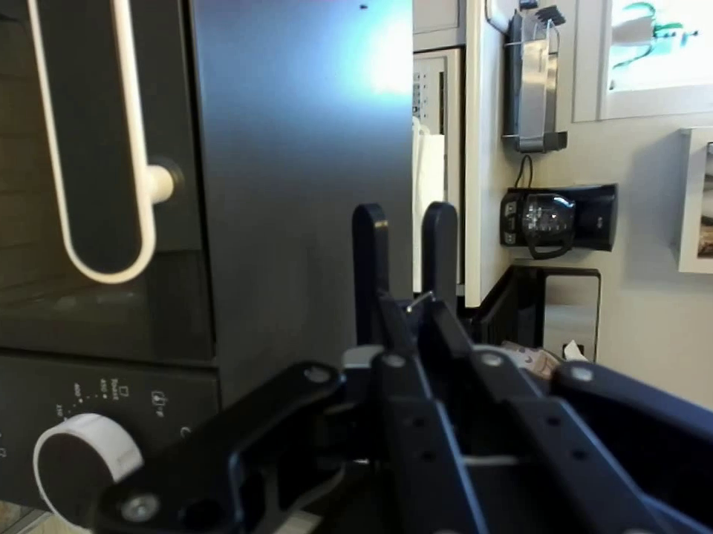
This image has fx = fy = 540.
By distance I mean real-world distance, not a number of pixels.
| the spot at pixel (176, 328) → the spot at pixel (299, 186) length | 76mm |
| the spot at pixel (542, 176) → the spot at pixel (362, 497) length | 1842mm |
| the spot at pixel (136, 353) → the spot at pixel (203, 385) length | 30mm |
| nearer to lens (the spot at pixel (176, 328) / the spot at pixel (299, 186)) | The spot at pixel (176, 328) |
| the spot at pixel (542, 176) depth estimate | 1802mm |
| sensor-to-spot at pixel (136, 353) distance | 193mm |
| the spot at pixel (362, 497) vs the spot at pixel (203, 385) closest | The spot at pixel (362, 497) |
